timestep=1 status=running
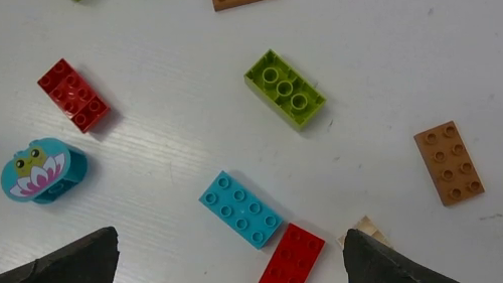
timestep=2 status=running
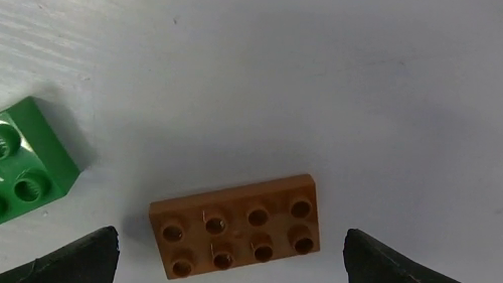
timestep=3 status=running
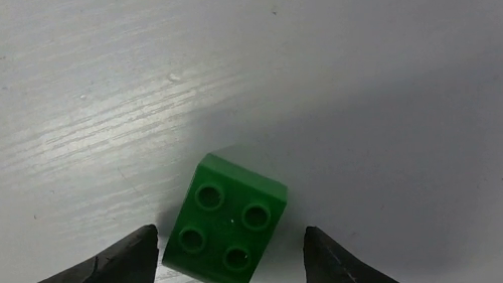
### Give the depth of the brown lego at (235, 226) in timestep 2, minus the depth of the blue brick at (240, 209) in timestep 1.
-16.6 cm

